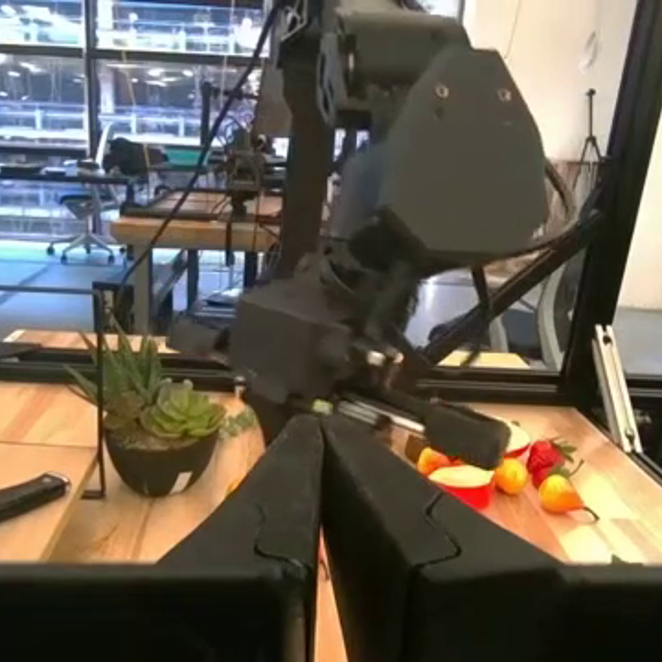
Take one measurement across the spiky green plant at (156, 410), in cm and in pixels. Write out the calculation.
Real span ≈ 10.7 cm
Edge pixels: (102, 358), (190, 443)
Apparent span = √((190 - 102)² + (443 - 358)²) = 122 px
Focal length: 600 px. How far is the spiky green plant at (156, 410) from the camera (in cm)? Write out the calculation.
Distance from the camera = focal length · real span / apparent span = 600 · 10.7 / 122 = 52.6 cm
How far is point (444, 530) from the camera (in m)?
0.064
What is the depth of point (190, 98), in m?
4.005
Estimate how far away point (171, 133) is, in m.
4.095
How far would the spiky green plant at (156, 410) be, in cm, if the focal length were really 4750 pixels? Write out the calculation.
Distance from the camera = focal length · real span / apparent span = 4750 · 10.7 / 122 = 416.6 cm
